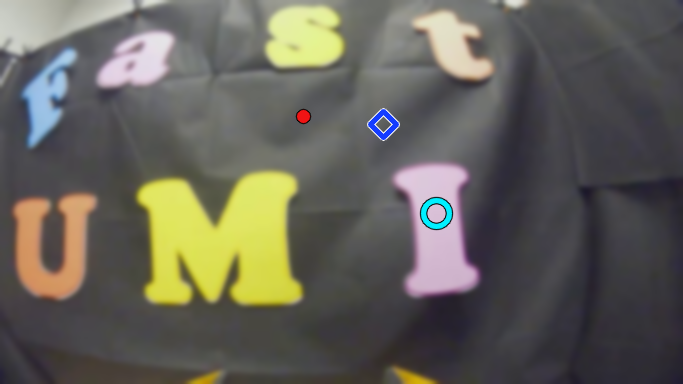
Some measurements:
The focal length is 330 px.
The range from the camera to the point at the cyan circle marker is 63cm.
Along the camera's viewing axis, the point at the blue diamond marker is 69cm out.
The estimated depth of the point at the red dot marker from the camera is 69cm.
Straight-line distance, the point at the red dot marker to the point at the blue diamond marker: 18cm.
